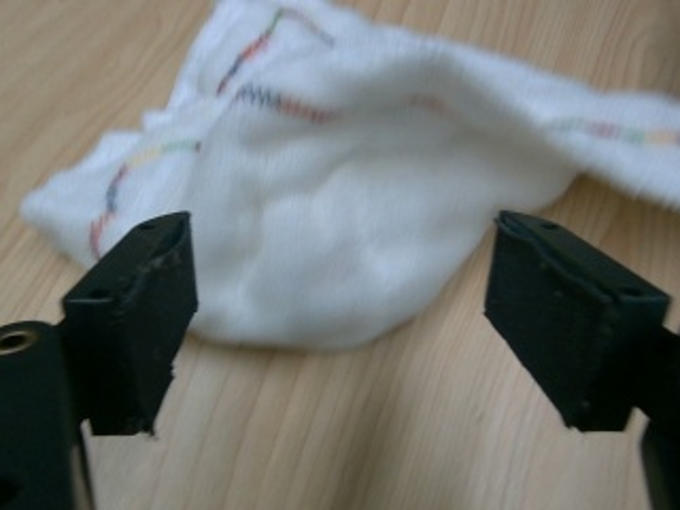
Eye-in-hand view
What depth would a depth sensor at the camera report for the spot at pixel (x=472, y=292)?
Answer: 16 cm
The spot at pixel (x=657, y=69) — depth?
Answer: 22 cm
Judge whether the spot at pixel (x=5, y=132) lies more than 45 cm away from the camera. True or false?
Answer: false
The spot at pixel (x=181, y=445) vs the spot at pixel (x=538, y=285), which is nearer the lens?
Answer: the spot at pixel (x=538, y=285)
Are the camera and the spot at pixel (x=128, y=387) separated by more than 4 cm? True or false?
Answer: true
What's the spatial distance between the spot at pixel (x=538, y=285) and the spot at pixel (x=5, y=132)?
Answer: 23 cm
